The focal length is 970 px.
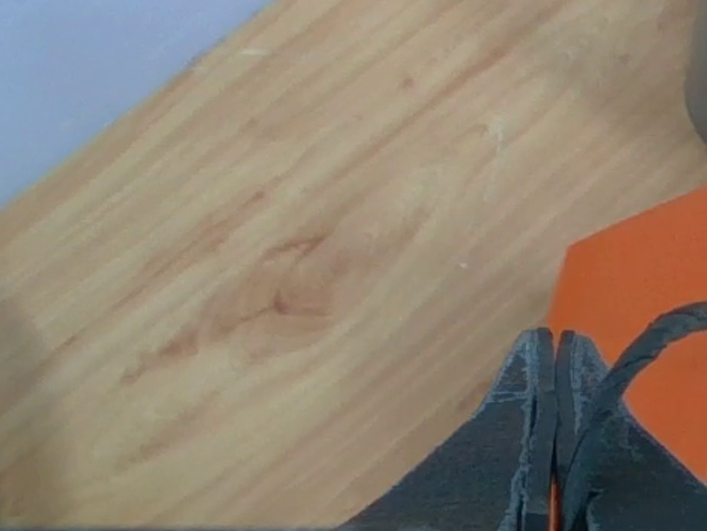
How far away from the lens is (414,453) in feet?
1.643

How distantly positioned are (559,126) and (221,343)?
0.711 feet

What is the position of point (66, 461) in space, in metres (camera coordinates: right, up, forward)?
(-0.143, -0.101, 0.545)

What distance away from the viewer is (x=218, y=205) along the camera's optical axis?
0.565 meters

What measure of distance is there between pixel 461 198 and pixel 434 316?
0.067 meters

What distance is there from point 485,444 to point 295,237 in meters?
0.455

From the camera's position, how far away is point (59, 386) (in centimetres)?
55.8

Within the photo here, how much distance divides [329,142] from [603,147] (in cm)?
15.4

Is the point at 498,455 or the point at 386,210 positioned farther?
the point at 386,210

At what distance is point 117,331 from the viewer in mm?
559

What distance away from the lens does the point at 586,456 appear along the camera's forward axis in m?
0.090

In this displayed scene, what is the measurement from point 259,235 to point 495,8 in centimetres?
18.7

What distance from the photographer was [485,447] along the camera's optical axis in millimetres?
96

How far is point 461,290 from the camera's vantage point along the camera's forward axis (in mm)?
518

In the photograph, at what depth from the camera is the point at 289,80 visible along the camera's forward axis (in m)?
0.577

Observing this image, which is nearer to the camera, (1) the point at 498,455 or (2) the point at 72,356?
(1) the point at 498,455

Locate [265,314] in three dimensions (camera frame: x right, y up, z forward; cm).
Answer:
(-4.4, -2.6, 54.1)

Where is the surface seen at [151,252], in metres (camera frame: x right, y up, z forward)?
(-0.106, 0.008, 0.567)

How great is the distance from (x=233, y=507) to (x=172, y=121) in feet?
0.723

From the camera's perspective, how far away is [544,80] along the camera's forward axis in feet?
1.768
